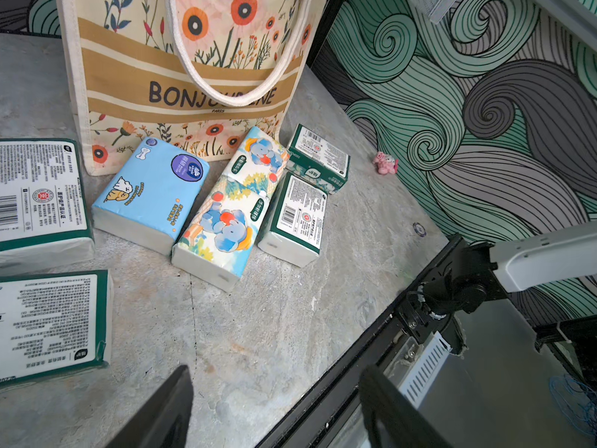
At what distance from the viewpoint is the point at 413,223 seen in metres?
0.684

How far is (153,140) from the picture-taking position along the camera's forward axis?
13.80 inches

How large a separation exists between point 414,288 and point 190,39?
1.820ft

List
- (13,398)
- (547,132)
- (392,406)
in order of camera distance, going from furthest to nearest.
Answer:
1. (547,132)
2. (13,398)
3. (392,406)

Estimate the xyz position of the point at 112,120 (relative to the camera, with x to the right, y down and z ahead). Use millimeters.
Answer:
(-241, -125, 305)

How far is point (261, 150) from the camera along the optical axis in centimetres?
44.7

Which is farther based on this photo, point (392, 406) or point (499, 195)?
point (499, 195)

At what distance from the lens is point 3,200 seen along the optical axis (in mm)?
226

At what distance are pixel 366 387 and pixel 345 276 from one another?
1.292 feet

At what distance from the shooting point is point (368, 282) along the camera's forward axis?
1.640 ft

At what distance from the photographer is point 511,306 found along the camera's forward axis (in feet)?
2.282

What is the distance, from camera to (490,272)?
418mm

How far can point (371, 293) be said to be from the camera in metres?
0.489

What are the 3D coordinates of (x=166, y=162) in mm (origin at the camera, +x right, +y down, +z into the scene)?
(-188, -82, 341)

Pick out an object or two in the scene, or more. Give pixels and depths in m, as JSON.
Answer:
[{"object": "green-and-white pack", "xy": [12, 333], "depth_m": 0.187}]

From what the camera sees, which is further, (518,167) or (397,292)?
(518,167)

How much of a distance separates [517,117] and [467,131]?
95 millimetres

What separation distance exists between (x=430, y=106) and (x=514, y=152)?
228mm
